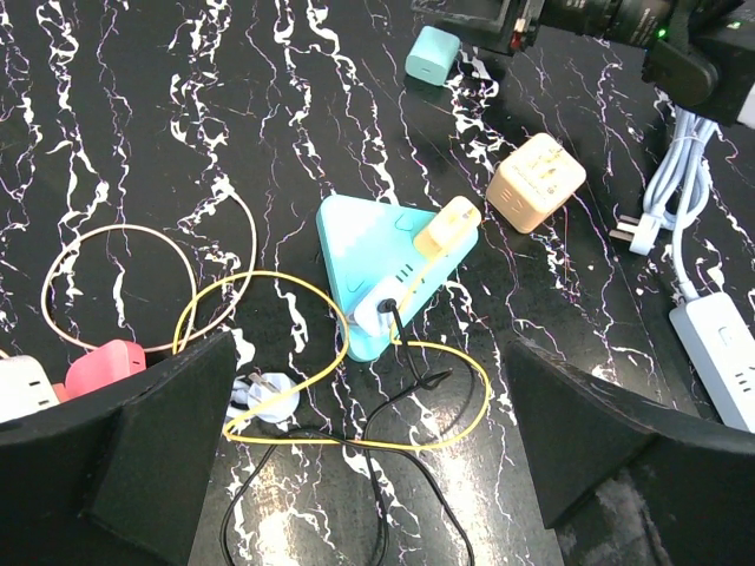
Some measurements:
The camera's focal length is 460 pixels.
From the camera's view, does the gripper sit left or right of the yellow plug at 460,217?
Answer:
left
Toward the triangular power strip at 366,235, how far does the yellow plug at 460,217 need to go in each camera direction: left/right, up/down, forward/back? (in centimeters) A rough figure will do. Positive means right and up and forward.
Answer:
(-7, -1, 3)
